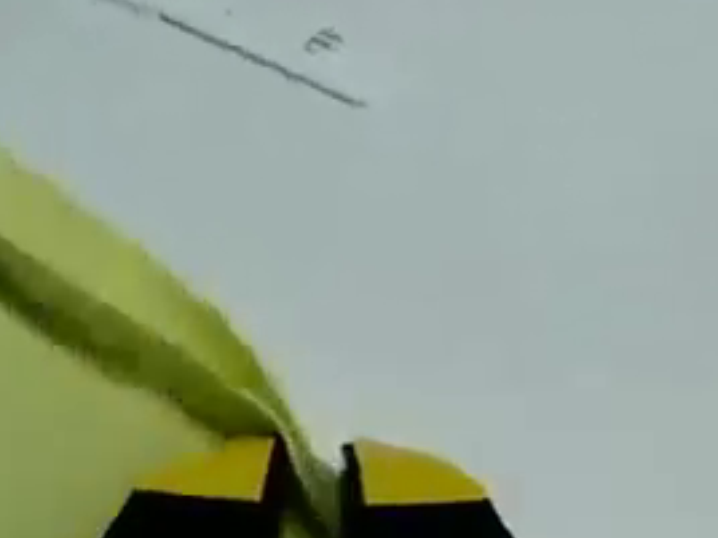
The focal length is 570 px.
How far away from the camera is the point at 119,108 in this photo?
0.20 m

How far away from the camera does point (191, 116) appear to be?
209 millimetres

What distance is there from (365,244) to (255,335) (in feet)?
0.17

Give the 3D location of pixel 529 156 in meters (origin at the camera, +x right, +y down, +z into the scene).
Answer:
(0.074, -0.046, 0.235)

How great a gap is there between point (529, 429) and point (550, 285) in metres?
0.06

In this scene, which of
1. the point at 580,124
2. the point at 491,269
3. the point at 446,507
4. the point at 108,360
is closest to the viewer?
the point at 446,507

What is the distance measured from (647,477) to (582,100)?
20.0 cm

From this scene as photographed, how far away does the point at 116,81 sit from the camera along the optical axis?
0.703ft

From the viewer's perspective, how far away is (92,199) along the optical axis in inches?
6.82

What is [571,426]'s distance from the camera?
6.23 inches

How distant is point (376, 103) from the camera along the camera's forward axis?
9.35 inches

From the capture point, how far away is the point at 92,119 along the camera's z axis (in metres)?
0.20

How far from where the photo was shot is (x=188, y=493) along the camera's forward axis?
0.292ft

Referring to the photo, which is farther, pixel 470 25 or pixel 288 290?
pixel 470 25

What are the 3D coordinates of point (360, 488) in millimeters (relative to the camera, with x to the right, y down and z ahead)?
(1, 40, 98)

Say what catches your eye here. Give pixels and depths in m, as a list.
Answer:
- white table (537, 212): 0.213 m

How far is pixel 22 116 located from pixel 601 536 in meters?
0.25
